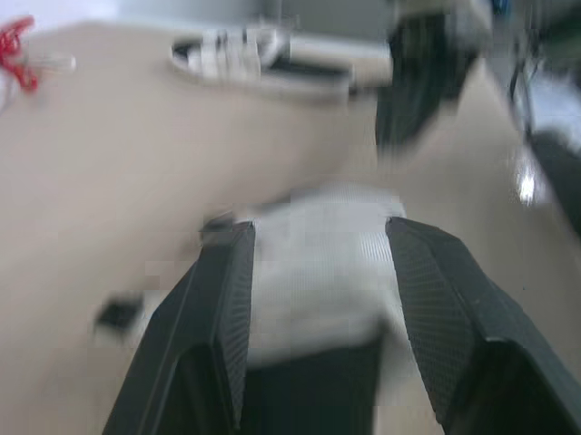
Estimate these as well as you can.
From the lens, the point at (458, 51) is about 215 mm away.
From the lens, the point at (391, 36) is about 225 mm away.
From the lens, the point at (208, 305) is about 64 mm away.
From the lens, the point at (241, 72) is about 450 mm away.
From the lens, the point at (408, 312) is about 86 mm away.
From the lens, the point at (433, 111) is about 239 mm away.
